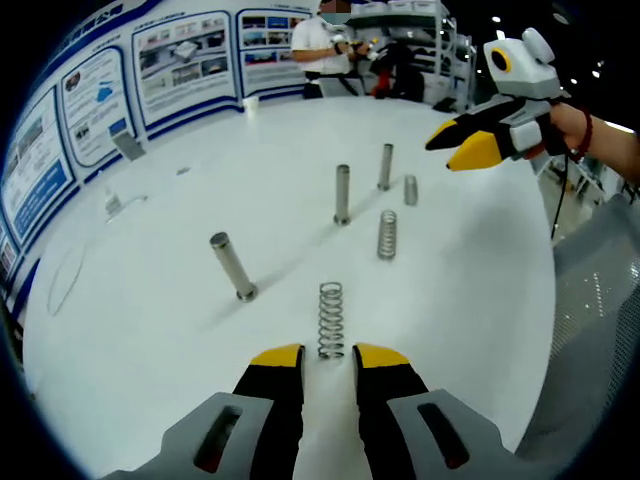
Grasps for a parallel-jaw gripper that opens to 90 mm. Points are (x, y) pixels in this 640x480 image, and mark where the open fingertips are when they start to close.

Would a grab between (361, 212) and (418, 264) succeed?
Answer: No

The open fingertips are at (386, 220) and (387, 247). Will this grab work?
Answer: No

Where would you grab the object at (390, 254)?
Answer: [[366, 231], [406, 238]]

